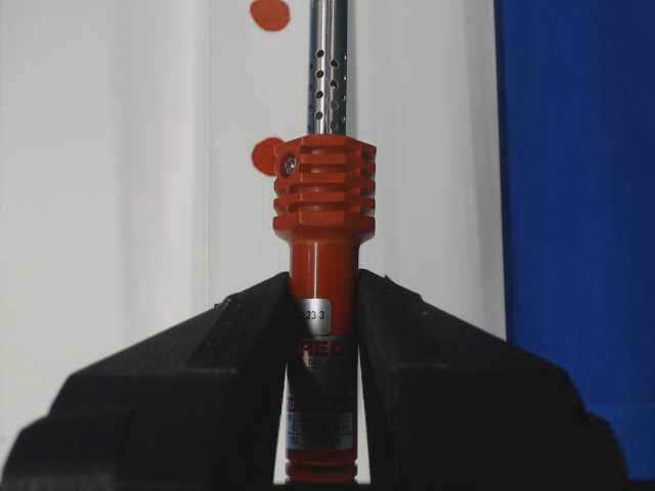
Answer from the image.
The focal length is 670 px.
Between the spot at pixel (x=555, y=174) and the spot at pixel (x=48, y=472), which is at greater depth?

the spot at pixel (x=555, y=174)

camera distance: the spot at pixel (x=39, y=164) less than the spot at pixel (x=350, y=175)?

no

Distance from camera to the spot at pixel (x=389, y=63) minus distance to the spot at pixel (x=311, y=422): what is it? No need to be exact.

170 mm

Straight-line distance, the spot at pixel (x=311, y=422) to the spot at pixel (x=48, y=472)? No need to be exact.

82 mm

Could you work out the distance between the spot at pixel (x=389, y=63) and the spot at pixel (x=39, y=164)? No need to be exact.

164 mm

dist the spot at pixel (x=555, y=174) to the spot at pixel (x=350, y=175)? No need to be exact.

202 mm

